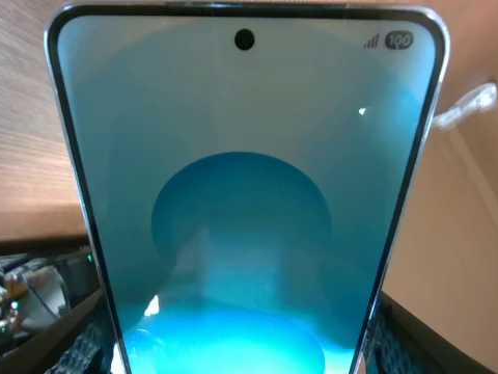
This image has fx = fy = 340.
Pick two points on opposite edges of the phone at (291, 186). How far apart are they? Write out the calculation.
Actual size ≈ 7.0 cm
Edges: (79, 188), (408, 186)
Size in the image = √((408 − 79)² + (188 − 186)²) = 329 px
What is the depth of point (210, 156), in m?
0.07
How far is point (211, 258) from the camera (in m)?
0.08
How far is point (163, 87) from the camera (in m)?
0.06
